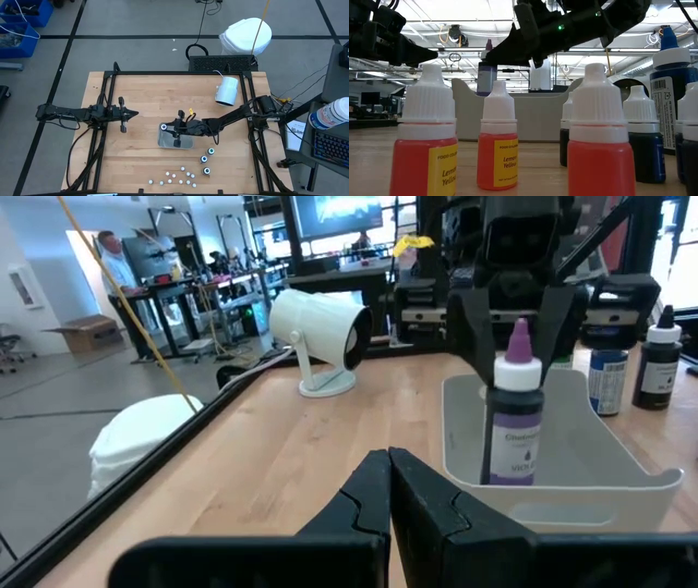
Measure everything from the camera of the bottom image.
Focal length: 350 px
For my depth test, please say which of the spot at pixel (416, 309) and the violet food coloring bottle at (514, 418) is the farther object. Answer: The spot at pixel (416, 309)
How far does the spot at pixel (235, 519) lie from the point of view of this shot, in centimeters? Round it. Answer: 36 cm
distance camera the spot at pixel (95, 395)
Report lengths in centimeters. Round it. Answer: 357 cm
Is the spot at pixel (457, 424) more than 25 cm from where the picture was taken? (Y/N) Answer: Y
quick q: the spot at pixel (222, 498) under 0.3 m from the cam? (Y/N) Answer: N
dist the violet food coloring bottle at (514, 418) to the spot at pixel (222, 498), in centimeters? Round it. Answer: 32 cm
